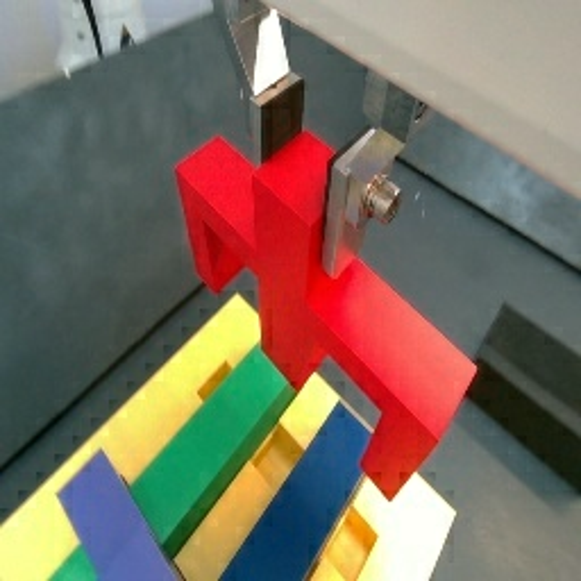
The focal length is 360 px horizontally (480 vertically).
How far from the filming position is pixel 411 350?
0.140 metres

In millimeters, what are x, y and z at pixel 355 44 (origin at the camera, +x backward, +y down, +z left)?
(-73, -38, -15)

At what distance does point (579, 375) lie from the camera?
34.9cm

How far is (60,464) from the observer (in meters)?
0.317

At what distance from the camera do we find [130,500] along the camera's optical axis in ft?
0.693

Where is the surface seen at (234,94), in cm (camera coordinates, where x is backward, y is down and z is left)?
(-45.1, -19.0, 6.2)

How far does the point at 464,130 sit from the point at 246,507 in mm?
499

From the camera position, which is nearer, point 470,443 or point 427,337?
point 427,337

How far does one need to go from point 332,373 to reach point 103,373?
234 mm

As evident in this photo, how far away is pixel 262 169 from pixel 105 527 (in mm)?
179

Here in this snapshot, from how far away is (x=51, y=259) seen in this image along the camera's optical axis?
1.087 feet

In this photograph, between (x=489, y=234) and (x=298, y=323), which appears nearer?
(x=298, y=323)

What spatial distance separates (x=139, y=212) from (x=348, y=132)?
1.144 feet

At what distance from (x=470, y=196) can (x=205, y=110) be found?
1.263 ft

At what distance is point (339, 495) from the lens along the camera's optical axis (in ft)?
0.759

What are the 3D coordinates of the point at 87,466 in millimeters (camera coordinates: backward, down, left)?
(-220, 81, 123)

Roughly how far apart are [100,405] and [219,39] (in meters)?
0.346

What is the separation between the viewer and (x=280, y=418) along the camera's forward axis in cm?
29.0

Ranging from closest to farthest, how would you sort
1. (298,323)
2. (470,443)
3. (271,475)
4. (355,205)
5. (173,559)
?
(355,205)
(298,323)
(173,559)
(271,475)
(470,443)

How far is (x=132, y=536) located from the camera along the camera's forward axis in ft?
0.564

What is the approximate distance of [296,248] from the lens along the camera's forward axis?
0.136 meters

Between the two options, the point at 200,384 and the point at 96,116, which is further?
the point at 96,116

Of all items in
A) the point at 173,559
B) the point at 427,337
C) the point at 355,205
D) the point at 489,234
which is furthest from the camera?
the point at 489,234
